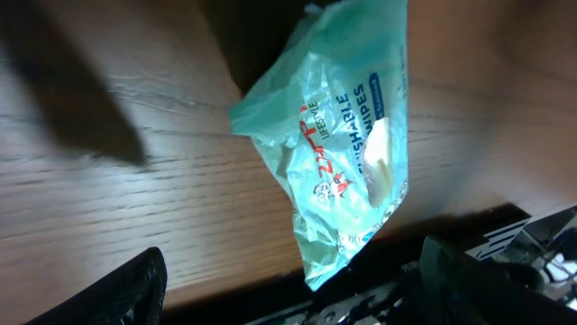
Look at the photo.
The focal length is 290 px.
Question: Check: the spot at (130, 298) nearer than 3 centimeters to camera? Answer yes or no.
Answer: No

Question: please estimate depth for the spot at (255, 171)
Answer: Approximately 13.6 centimeters

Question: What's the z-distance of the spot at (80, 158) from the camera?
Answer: Approximately 9.8 centimeters

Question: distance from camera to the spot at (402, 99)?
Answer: Approximately 10.6 centimeters

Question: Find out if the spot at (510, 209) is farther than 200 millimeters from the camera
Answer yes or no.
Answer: Yes

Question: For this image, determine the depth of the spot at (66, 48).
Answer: Approximately 8.0 centimeters

